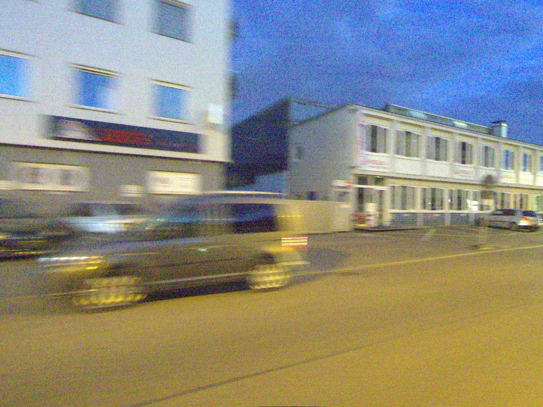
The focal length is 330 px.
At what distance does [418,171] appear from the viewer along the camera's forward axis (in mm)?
21239

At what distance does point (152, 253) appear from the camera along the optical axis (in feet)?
17.6

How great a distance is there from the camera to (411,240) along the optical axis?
45.9 feet

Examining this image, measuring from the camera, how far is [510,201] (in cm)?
2733

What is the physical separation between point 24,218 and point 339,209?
45.6 feet

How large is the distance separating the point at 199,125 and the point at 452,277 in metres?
11.2

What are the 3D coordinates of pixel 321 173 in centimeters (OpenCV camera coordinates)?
(322, -181, 2113)

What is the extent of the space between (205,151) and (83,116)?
15.0 ft

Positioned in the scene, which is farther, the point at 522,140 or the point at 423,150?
the point at 522,140

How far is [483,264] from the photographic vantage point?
932 centimetres

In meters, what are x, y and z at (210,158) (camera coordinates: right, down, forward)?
(-2.67, -1.88, 14.83)

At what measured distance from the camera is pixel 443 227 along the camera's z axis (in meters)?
21.2

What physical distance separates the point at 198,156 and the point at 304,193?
9985mm

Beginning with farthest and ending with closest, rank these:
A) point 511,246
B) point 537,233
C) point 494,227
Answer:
point 494,227, point 537,233, point 511,246

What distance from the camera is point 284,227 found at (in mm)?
6651

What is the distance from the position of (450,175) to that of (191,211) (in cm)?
2132

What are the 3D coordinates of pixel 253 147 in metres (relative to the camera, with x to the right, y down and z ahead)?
(-1.63, -4.77, 29.89)

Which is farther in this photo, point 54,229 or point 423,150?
point 423,150

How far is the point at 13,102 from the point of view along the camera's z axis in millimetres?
11701

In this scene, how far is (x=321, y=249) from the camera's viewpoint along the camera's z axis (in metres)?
11.2

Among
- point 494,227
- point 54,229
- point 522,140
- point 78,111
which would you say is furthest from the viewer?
point 522,140

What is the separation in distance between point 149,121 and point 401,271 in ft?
35.6

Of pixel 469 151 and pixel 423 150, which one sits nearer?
pixel 423 150
